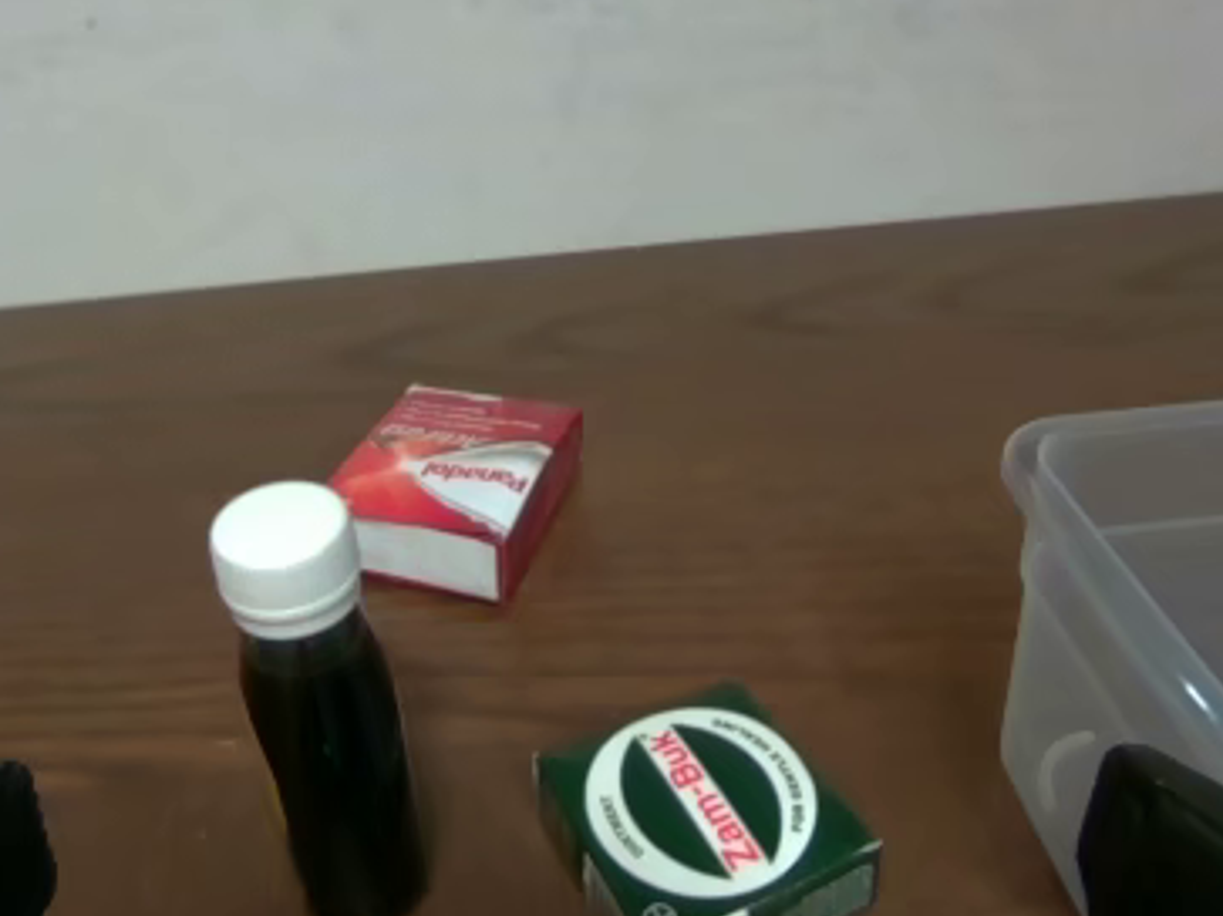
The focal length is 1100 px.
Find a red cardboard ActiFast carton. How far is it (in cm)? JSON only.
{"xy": [456, 473], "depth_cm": 37.7}
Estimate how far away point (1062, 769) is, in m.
0.26
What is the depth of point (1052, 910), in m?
0.26
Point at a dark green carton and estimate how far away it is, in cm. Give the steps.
Position in the image: (719, 853)
Opposite edges: (585, 890), (814, 775)
Size in the image = √((814 - 585)² + (890 - 775)²) = 256 px
Real size ≈ 6.1 cm
Depth = focal length × real size / size in the image = 1100 × 6.1 / 256 = 26.2 cm
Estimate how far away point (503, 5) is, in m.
0.54
